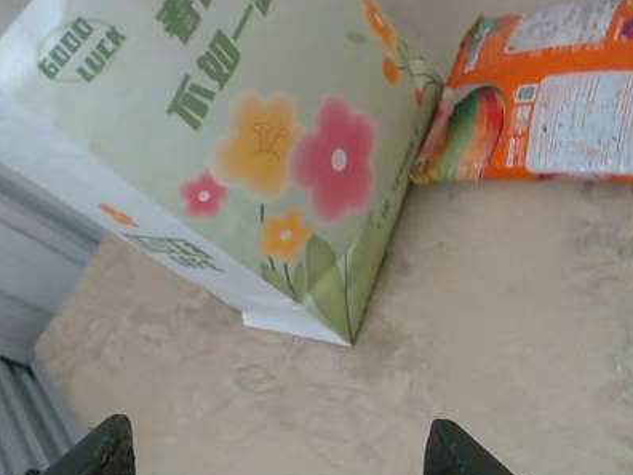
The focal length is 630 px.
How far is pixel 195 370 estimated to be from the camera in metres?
0.489

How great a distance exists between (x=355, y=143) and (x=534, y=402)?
0.166 metres

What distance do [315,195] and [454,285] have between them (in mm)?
102

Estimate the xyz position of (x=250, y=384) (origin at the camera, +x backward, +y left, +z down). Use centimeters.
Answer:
(-44.3, 4.7, 10.4)

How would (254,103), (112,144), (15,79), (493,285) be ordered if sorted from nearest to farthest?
(15,79) < (112,144) < (254,103) < (493,285)

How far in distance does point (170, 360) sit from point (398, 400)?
0.228 meters

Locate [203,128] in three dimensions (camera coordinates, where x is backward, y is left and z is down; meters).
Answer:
(-0.302, 0.055, -0.053)

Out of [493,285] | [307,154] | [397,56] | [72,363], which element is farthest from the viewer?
[72,363]

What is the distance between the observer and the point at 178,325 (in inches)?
20.92

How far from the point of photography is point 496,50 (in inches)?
15.97

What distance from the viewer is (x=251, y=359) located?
1.495 feet

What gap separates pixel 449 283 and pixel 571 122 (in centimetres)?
11.2

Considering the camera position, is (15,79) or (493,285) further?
(493,285)

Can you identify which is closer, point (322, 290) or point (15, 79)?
point (15, 79)

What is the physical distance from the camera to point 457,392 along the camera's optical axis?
1.124ft

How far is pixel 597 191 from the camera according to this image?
13.72 inches

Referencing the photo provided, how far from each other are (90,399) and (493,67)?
439 mm

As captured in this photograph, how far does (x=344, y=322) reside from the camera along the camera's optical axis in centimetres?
39.0

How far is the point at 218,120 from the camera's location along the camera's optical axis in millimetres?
304

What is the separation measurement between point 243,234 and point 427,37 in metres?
0.268

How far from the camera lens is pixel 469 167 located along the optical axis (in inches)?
15.29

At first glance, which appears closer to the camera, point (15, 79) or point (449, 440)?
point (449, 440)

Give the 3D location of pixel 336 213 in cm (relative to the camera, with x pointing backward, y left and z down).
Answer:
(-35.7, -1.1, -1.4)
